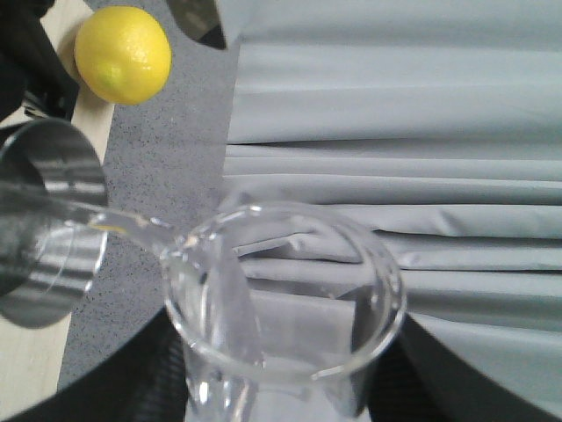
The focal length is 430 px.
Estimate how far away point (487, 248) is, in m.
0.606
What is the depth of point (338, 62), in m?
0.752
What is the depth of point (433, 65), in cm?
73.0
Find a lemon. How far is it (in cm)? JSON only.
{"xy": [121, 46], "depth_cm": 29.0}
